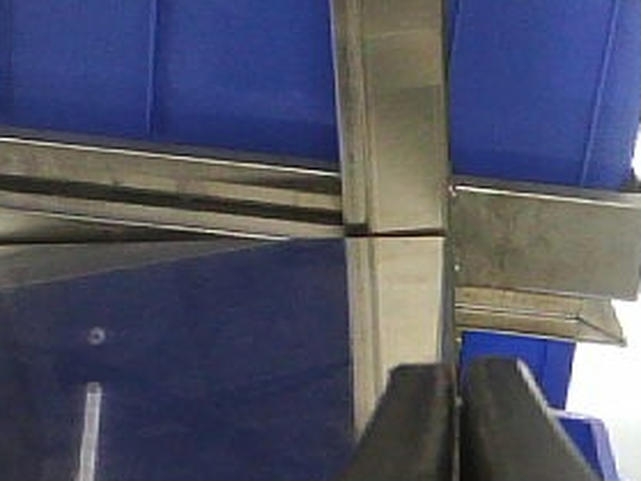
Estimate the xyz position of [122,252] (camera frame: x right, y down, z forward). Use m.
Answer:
(-0.113, 0.006, 0.677)

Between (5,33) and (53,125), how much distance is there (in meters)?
0.07

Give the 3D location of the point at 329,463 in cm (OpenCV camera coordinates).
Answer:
(0.4, 8.6, 45.1)

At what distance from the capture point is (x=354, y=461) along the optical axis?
3.96 inches

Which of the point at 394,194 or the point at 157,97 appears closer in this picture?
the point at 394,194

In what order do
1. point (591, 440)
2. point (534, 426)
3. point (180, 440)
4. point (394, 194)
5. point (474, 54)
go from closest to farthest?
point (534, 426) → point (180, 440) → point (394, 194) → point (474, 54) → point (591, 440)

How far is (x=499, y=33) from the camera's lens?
716 mm

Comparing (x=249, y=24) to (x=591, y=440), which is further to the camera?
(x=591, y=440)

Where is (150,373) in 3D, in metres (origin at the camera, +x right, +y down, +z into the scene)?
(-0.076, 0.060, 0.533)

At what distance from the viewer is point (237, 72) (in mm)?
741

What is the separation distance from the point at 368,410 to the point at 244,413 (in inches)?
2.06

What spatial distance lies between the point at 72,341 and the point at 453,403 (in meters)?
0.48

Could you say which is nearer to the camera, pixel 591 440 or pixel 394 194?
pixel 394 194

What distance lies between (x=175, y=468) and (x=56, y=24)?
0.38 meters

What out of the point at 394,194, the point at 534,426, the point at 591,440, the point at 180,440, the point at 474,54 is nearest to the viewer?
the point at 534,426

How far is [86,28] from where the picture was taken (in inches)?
29.22

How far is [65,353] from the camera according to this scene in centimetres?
56.0

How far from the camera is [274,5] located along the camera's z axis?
28.32 inches

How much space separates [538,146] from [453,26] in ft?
0.33

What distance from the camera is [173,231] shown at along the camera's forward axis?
69.5 centimetres

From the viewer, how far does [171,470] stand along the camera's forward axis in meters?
0.46

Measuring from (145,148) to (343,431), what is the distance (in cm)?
31.4

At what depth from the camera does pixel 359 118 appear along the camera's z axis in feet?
2.13
